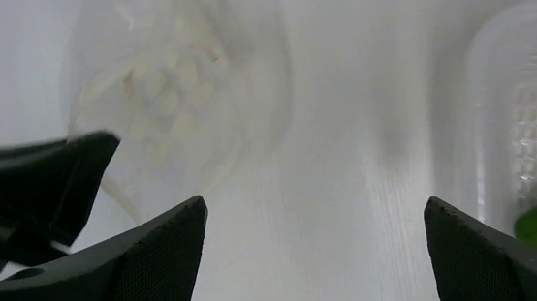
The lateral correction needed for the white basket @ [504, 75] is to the right.
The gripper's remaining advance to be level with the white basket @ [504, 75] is 20.5 centimetres.
